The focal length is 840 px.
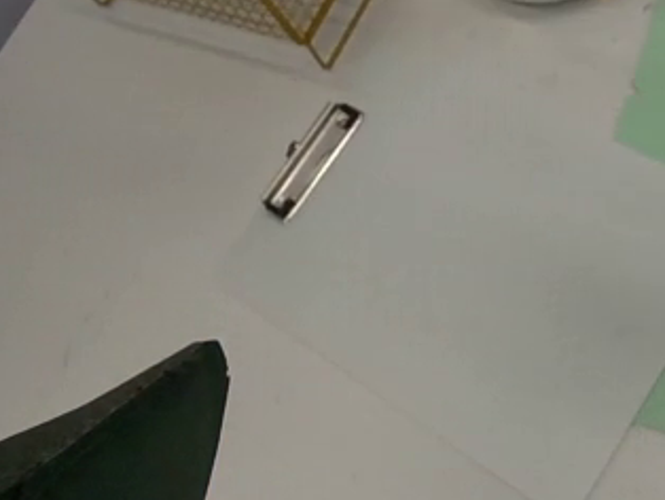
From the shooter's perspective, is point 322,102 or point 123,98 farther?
point 123,98

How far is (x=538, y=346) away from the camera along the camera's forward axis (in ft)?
1.620

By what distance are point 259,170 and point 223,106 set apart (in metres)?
0.073

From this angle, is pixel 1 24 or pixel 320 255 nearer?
pixel 320 255

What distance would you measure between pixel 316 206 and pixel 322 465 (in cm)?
18.0

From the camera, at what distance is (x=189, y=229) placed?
0.643m

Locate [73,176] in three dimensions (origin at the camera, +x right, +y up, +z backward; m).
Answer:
(-0.206, 0.059, -0.716)

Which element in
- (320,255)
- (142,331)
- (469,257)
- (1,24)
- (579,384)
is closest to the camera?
(579,384)

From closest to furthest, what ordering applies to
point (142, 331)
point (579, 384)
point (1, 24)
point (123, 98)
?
point (579, 384)
point (142, 331)
point (123, 98)
point (1, 24)

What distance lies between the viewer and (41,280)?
689mm

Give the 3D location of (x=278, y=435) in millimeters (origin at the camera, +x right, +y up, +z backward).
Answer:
(-33, -119, -550)

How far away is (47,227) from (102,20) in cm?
19.8

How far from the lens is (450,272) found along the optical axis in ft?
1.764

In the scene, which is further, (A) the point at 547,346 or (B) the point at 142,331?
(B) the point at 142,331

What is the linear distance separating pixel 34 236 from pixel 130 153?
100mm

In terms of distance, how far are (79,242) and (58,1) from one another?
26.0 centimetres

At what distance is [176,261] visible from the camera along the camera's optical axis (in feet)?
2.091

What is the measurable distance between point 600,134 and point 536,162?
0.149 ft

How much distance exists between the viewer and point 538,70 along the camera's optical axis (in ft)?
1.845

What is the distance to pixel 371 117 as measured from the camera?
23.99 inches

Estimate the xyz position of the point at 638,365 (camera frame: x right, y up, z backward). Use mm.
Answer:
(177, -67, -463)

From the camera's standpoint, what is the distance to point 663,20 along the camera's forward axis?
21.04 inches

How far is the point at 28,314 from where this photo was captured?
681 mm
